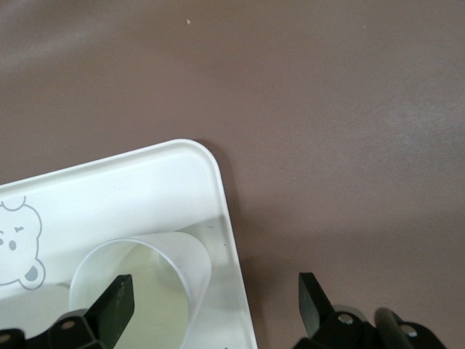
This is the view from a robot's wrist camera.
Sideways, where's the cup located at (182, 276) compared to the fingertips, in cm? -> Should be 1.9 centimetres left.
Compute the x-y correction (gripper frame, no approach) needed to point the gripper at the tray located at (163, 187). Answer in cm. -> Move the gripper 4.9 centimetres left and 4.0 centimetres up.
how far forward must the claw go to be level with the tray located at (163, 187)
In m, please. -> Estimated 0.084 metres.
